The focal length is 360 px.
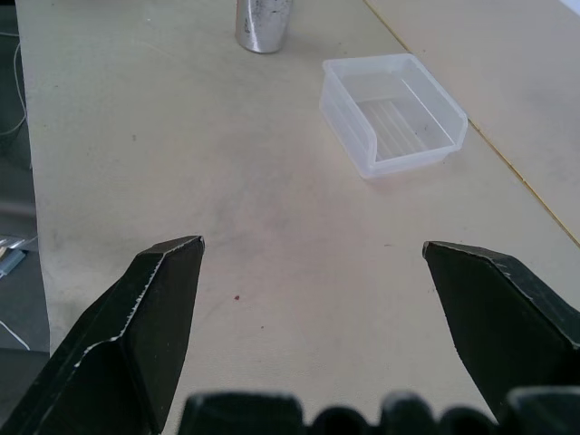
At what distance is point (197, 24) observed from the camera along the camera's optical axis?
38.1cm

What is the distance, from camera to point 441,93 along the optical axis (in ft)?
1.118

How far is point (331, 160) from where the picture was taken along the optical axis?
314 mm

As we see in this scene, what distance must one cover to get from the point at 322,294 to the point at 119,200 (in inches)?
6.17

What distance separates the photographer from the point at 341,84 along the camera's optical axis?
29.8cm

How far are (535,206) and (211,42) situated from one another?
362mm

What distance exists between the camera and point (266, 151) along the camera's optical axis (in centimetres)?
30.4

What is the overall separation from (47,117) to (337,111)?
236 millimetres

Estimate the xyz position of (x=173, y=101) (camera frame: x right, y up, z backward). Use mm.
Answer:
(-99, 100, -313)

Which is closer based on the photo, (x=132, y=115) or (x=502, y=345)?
(x=502, y=345)

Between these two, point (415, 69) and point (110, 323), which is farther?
point (415, 69)

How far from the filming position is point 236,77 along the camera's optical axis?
0.348 meters

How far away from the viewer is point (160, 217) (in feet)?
0.823

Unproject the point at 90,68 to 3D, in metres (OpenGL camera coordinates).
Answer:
(-0.174, 0.130, -0.314)

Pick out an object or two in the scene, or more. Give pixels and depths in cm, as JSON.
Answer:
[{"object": "box", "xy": [393, 111], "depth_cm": 35.6}]

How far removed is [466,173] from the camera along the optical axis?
34.4cm

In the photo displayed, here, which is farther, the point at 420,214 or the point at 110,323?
the point at 420,214

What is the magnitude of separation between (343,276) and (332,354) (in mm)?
55
